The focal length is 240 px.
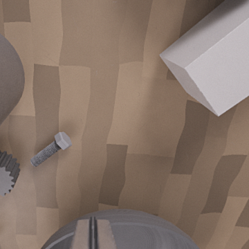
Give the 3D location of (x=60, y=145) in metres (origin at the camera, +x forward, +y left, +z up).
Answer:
(0.208, 0.058, -0.019)

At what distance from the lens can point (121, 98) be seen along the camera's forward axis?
0.704 ft

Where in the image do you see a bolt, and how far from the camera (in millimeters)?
(52,149), 213 millimeters

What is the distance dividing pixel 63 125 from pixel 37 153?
42 mm

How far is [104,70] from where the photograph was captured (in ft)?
0.661

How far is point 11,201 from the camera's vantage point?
246 mm

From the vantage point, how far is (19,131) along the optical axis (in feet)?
0.698

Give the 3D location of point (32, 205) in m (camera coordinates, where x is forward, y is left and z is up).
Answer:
(0.252, 0.104, -0.092)

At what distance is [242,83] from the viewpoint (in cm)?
16.3

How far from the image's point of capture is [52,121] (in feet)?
0.701

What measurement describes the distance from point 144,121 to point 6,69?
0.424ft

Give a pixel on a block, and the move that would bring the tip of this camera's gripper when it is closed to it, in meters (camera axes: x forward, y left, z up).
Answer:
(239,50), offset (0.057, -0.081, 0.088)

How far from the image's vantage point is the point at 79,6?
0.583 ft

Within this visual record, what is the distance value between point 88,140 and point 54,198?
0.082 m

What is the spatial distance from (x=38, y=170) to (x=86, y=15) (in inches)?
6.09

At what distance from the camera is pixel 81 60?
195 millimetres
